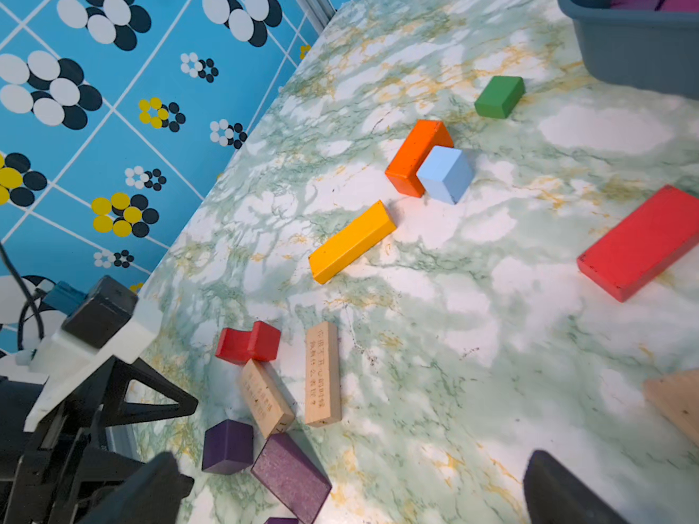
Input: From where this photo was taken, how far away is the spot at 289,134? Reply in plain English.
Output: Estimated at 55 centimetres.
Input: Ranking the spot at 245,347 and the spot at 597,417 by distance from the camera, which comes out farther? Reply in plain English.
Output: The spot at 245,347 is further away.
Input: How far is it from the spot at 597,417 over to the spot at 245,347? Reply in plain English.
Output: roughly 27 centimetres
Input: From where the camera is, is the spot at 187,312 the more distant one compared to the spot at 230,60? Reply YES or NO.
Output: NO
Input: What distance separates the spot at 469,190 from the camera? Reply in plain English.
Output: Roughly 30 centimetres from the viewpoint.
